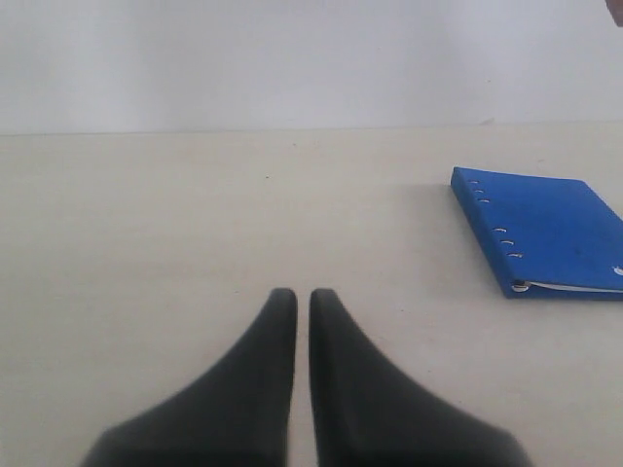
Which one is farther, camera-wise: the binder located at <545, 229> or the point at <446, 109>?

The point at <446, 109>, by depth.

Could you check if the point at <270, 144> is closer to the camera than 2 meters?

yes

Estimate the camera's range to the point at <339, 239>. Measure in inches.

About 18.3 inches from the camera.

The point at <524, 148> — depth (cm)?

I'd say 65.3 centimeters.

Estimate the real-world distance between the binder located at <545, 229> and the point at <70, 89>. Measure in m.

The distance is about 0.596 meters.

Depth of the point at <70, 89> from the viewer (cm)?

It's 63.9 centimeters away.

